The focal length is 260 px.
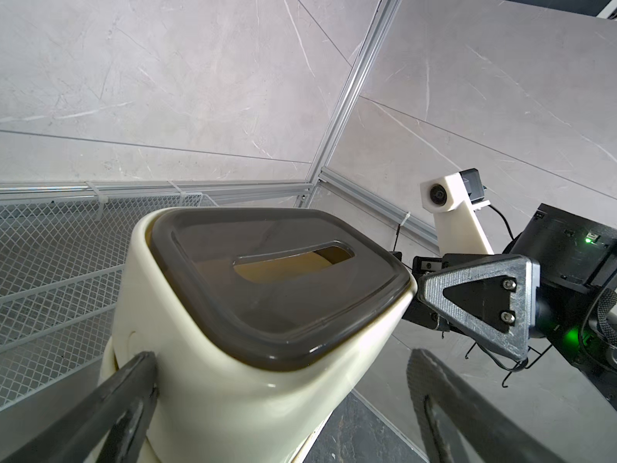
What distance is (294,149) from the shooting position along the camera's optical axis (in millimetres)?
642

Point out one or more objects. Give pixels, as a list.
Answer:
- white mesh basket (14, 257)

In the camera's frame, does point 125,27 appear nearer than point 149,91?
Yes

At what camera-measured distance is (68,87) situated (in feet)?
0.751

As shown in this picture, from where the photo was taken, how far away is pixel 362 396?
826mm

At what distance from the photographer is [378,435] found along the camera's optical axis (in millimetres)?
703

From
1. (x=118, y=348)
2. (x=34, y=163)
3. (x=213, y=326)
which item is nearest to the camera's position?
(x=213, y=326)

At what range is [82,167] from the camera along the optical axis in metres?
0.276

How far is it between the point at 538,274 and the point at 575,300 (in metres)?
0.063

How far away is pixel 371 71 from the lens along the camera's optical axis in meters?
0.683

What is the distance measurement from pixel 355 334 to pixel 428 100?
0.669 metres

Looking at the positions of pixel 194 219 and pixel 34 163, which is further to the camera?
pixel 34 163

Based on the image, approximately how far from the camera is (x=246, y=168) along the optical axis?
516mm

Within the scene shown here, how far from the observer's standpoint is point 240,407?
0.296 feet

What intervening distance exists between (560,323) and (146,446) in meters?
0.318

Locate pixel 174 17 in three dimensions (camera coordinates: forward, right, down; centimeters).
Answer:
(27.3, -15.3, -22.8)

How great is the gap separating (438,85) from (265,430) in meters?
0.729

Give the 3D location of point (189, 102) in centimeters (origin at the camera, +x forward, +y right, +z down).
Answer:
(34.1, -16.7, -16.9)
